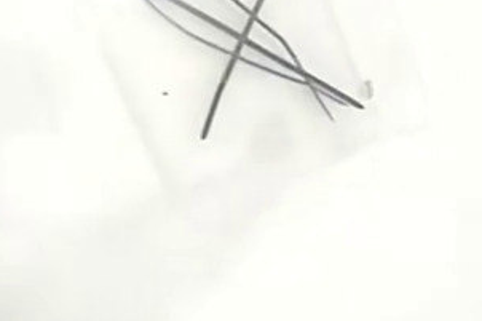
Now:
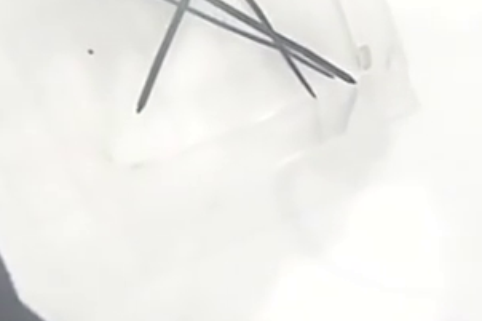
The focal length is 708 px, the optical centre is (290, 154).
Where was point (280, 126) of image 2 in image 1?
[310, 146]
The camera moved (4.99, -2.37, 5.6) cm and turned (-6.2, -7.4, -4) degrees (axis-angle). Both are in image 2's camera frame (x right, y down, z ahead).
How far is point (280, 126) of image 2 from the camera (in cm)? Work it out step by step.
In image 1: (310, 146)
Lens distortion: small
Corrected for the turn = (310, 146) rotated by (6.2, 7.4, 4) degrees = (406, 73)
Shift in x = 406 - 280 = 126 px
Pixels from centre = 406 - 290 = 116 px
Depth = (focal length * move right - pixels from centre * move ahead) / shift = (708 * 4.99 - 116 * 5.6) / 126 = (3532.92 - 649.6) / 126 = 2883.32 / 126 = 22.9 cm
